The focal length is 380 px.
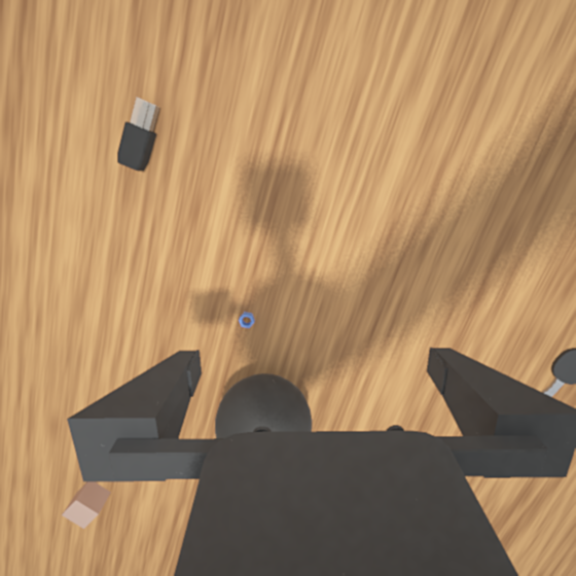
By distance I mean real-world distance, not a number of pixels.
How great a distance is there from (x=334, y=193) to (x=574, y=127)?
149 millimetres

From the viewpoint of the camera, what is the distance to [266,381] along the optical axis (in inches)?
9.88

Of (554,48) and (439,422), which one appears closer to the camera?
(554,48)

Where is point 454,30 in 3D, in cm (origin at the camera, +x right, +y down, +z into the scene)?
(9.5, -14.7, 21.5)

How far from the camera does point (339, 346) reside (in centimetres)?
27.9

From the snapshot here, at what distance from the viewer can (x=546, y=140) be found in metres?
0.233

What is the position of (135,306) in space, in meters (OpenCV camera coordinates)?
(-0.110, 0.013, 0.271)

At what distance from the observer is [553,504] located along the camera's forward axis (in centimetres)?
32.2

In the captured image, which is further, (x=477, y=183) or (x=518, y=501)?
(x=518, y=501)

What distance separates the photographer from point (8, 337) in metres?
0.281

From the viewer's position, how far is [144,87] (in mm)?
227

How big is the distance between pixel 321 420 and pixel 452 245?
164mm

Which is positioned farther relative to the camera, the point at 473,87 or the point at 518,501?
the point at 518,501

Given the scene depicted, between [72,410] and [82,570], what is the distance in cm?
17.9

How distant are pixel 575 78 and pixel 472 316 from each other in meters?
0.155

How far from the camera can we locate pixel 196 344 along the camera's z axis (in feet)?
0.919

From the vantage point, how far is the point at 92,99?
0.753ft
